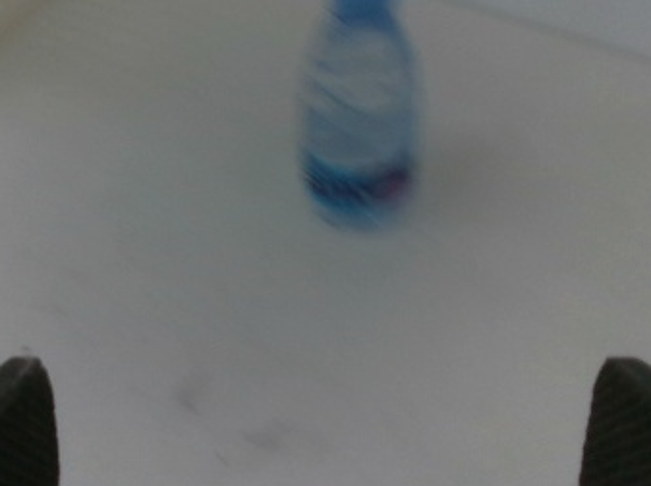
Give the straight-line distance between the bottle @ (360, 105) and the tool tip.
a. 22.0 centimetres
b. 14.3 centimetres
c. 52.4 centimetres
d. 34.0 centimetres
d
